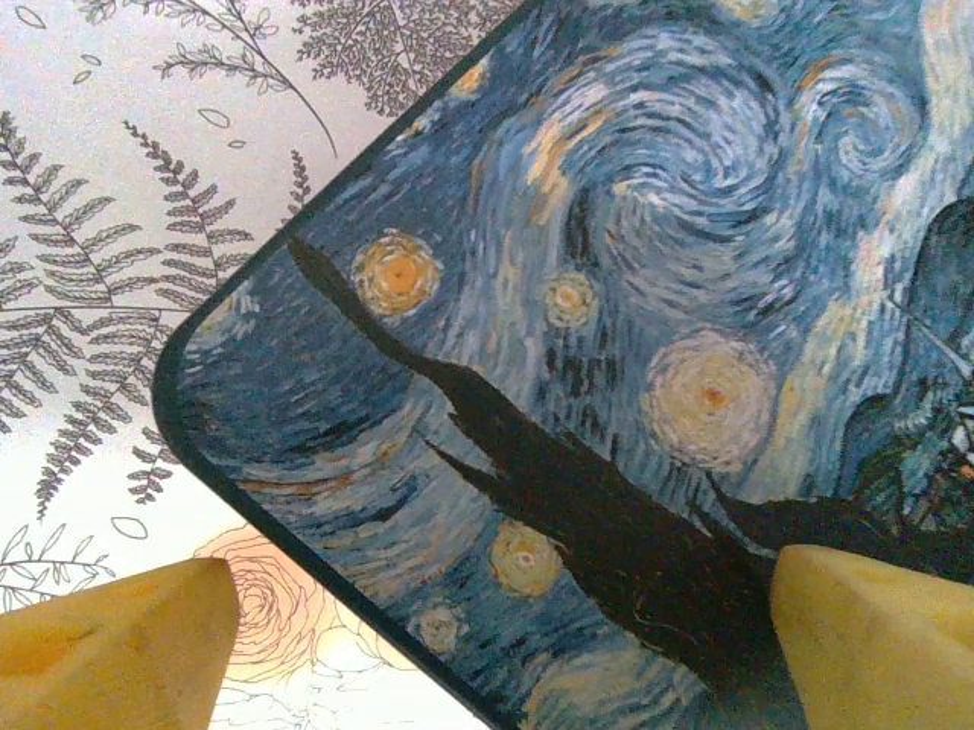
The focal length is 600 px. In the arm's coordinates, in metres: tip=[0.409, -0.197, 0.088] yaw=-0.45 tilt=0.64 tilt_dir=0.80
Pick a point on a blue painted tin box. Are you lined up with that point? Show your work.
Blue painted tin box: at (609, 303)
Spot straight below the gripper: (503, 582)
Error right in the picture ≈ 0.017 m
Error up in the picture ≈ 0.044 m
Picture right, in the arm's axes = (cos(yaw), sin(yaw)) = (cos(-0.45), sin(-0.45)) = (0.900, -0.435)
Picture up, in the arm's axes = (-sin(yaw), cos(yaw)) = (0.435, 0.900)
Move = error right · picture right + error up · picture up = 0.017 · (0.900, -0.435) + 0.044 · (0.435, 0.900) = (0.034, 0.032) m
Target = tip + move = (0.409, -0.197) + (0.034, 0.032) = (0.443, -0.165) m
Length of the move = √(0.034² + 0.032²) = 0.047 m
Lined up (within 0.02 m)? 0.047 ≥ 0.02, so no
